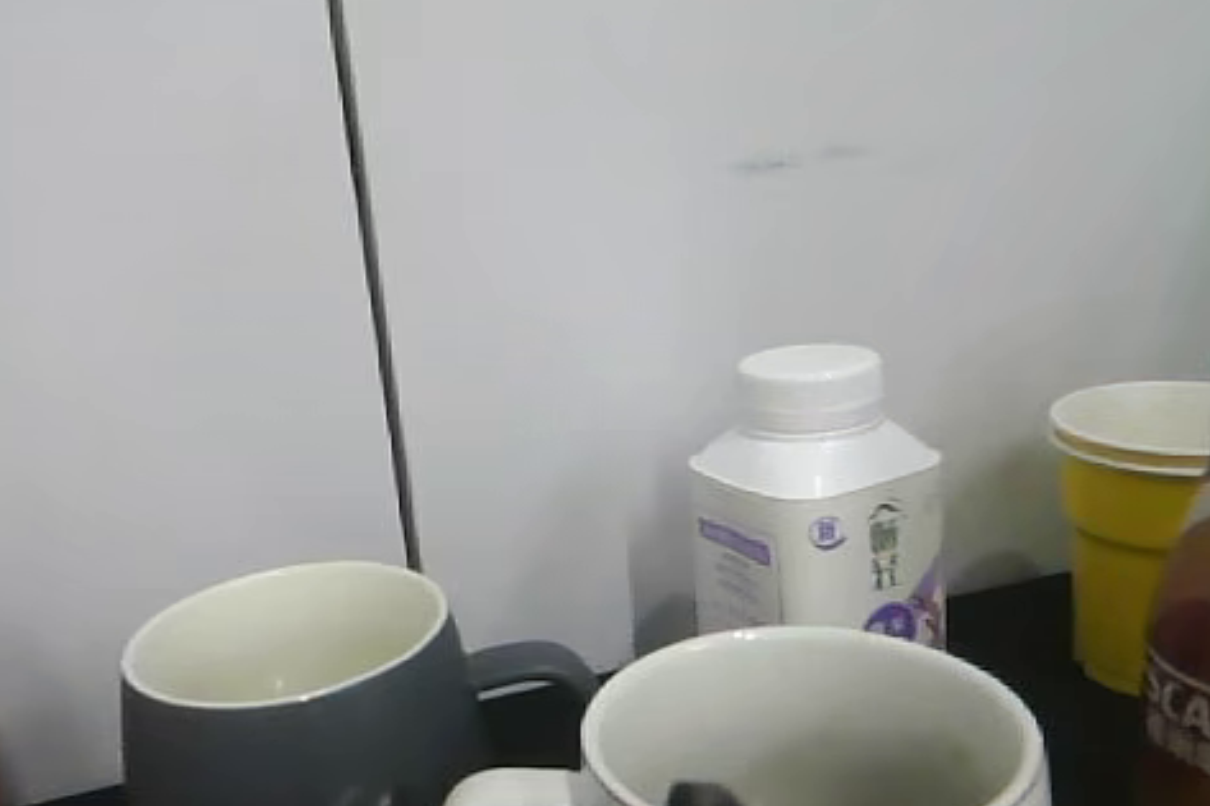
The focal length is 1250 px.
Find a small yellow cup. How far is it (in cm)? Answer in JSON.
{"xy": [1131, 438], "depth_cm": 38.5}
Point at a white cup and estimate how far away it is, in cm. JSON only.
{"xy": [888, 758], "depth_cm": 24.9}
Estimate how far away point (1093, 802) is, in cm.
33.6
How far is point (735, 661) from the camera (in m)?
0.259
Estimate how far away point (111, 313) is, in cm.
35.8
